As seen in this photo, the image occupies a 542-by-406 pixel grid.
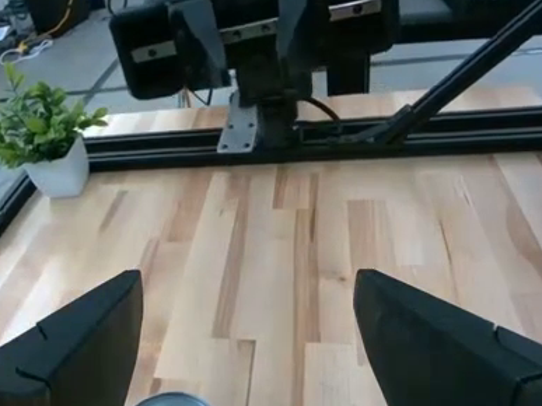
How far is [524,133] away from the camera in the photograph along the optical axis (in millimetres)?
600

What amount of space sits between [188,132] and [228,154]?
0.100 meters

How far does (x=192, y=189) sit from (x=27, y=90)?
259mm

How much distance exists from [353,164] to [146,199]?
278 millimetres

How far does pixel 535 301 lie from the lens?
427mm

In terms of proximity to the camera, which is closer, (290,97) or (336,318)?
(336,318)

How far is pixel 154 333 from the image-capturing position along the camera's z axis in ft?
1.404

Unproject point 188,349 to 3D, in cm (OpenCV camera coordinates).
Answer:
(-7.7, 13.6, 41.2)

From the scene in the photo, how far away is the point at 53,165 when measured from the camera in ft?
1.881

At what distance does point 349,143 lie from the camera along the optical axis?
2.012ft

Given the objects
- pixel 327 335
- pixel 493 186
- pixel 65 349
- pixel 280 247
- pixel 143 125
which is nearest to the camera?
pixel 65 349

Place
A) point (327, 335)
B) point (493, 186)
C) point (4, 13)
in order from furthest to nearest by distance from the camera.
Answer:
point (4, 13), point (493, 186), point (327, 335)

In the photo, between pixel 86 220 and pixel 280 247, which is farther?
pixel 86 220

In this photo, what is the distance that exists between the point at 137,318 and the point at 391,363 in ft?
0.174

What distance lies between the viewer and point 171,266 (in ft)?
1.628

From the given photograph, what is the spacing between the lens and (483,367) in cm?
6.8

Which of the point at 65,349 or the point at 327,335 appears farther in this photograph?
the point at 327,335

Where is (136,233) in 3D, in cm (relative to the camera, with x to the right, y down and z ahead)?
(-16.7, 3.7, 54.6)

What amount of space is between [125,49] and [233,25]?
0.076 m

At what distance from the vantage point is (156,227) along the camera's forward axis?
0.550m

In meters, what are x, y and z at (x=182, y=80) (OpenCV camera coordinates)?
(-0.064, -0.089, 0.323)

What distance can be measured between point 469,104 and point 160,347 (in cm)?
53.8

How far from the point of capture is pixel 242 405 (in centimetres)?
36.7
